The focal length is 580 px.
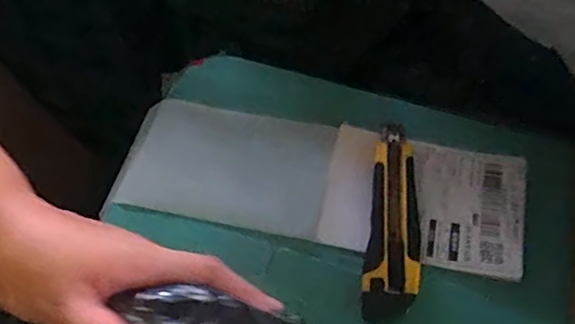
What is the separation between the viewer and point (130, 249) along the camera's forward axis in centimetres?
30.1

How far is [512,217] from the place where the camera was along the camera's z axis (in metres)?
0.440

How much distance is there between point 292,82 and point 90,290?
28.2 cm

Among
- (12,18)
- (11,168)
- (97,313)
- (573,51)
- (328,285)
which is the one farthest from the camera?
(12,18)

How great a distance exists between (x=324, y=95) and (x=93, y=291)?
0.915 feet

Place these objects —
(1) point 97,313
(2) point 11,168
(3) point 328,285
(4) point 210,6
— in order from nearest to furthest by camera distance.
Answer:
(1) point 97,313
(2) point 11,168
(3) point 328,285
(4) point 210,6

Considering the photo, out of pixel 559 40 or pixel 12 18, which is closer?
pixel 559 40

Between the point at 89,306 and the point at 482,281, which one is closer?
the point at 89,306

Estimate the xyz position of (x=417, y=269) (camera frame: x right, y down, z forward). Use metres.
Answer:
(0.093, 0.077, 0.412)

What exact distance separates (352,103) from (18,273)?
0.981ft

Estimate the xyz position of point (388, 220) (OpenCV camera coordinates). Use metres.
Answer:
(0.076, 0.044, 0.434)

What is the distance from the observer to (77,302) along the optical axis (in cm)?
27.3

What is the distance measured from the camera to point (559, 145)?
0.478 m

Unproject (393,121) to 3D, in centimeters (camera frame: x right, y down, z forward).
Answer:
(9.0, -3.4, 48.8)

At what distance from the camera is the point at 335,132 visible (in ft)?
1.534

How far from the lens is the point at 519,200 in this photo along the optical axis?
445 mm

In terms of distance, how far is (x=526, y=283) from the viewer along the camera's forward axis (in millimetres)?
419

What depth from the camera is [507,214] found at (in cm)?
44.1

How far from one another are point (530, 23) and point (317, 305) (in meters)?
0.236

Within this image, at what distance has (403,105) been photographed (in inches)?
19.30

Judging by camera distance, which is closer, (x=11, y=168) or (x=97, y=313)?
(x=97, y=313)

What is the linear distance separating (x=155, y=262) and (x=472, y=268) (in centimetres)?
24.3
